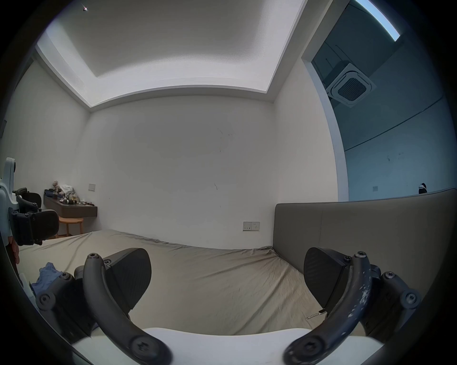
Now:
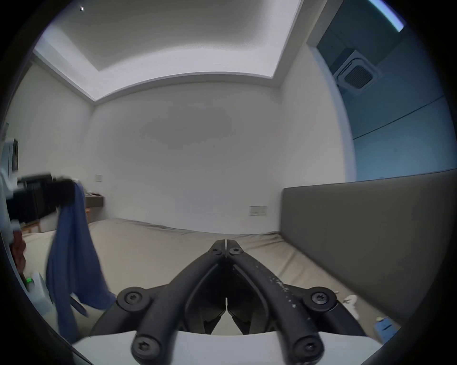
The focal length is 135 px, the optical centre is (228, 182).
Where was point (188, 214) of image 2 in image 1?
[181, 228]
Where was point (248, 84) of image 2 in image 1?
[243, 99]
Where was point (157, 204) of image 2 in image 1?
[150, 218]
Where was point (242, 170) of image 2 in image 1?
[236, 186]
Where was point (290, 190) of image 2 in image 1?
[283, 206]
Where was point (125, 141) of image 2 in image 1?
[120, 151]
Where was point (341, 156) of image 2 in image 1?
[335, 175]
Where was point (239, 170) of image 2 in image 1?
[233, 185]
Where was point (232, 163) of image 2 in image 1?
[225, 178]
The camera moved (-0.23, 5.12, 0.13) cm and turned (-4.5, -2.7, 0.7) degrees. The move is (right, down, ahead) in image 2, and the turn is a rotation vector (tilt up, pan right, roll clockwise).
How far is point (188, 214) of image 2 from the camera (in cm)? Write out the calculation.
Same point in image 1: (181, 228)
Lens distortion: small
Without the rotation = (181, 228) rotated by (4.5, 2.7, -0.7) degrees = (189, 216)
Parallax in y = 216 - 214 = 2 px, too small to triangulate
Depth: about 136.2 cm
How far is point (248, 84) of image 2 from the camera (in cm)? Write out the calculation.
Same point in image 1: (243, 99)
Lens distortion: too large to triangulate
Depth: about 149.0 cm
